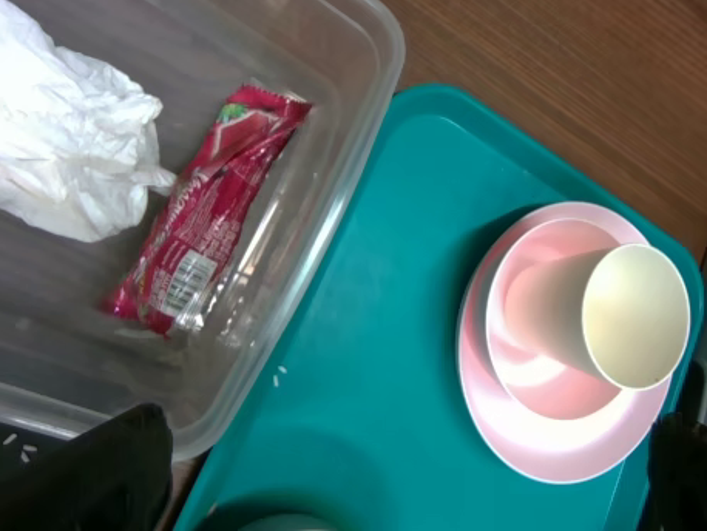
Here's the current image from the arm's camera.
* **the white cup left-right relation to gripper:** right
* **alignment offset from the gripper's centerline to the white tissue:** 15 centimetres to the left; 3 centimetres up
* **end effector approach distance the red wrapper:** 15 centimetres
